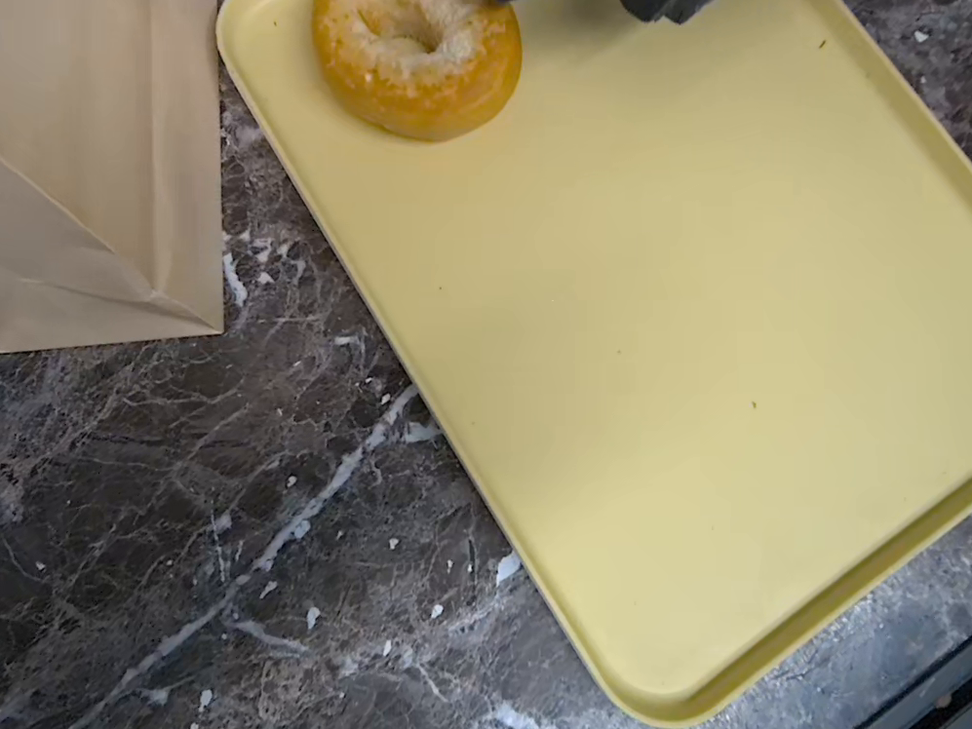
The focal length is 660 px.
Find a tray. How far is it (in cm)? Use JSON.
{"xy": [743, 341], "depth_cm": 30.5}
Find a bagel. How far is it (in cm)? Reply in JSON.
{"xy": [418, 54], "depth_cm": 30.8}
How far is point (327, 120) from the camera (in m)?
0.320
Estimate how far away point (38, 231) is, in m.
0.209
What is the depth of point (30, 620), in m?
0.285
